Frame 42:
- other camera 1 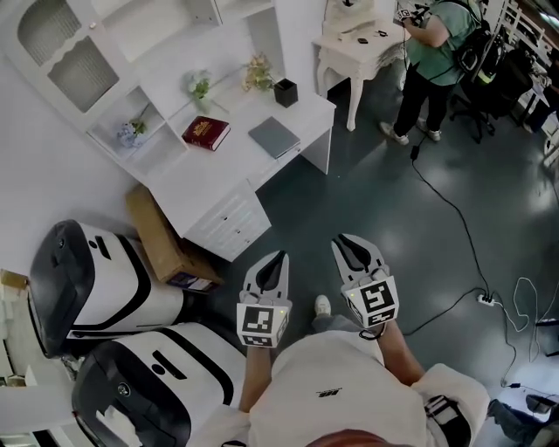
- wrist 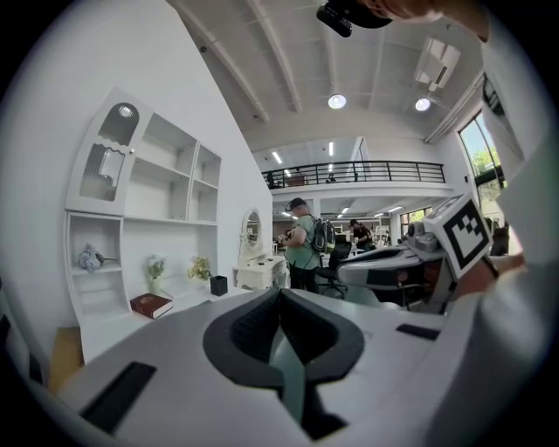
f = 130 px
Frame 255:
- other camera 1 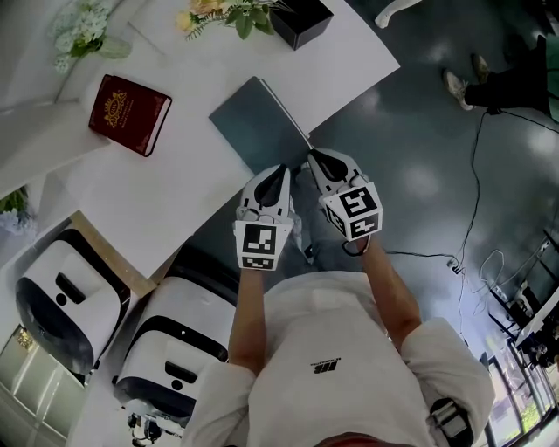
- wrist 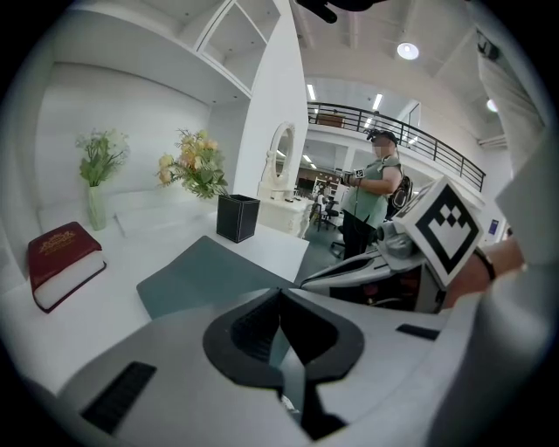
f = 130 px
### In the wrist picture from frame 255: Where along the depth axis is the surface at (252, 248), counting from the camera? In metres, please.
0.36

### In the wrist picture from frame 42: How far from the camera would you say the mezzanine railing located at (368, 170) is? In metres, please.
4.22

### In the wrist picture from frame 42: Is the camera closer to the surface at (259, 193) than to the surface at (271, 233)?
Yes

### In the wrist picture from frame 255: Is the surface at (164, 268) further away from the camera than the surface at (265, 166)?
No

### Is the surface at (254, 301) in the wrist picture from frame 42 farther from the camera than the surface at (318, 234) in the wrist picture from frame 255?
No

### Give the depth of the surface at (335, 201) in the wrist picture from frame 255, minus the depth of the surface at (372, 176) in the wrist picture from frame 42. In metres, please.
-0.58

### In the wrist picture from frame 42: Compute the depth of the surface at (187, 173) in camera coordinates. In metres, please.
0.83

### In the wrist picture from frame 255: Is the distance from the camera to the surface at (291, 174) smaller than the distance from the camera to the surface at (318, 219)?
Yes

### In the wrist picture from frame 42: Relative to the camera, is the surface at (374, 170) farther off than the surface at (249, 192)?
Yes

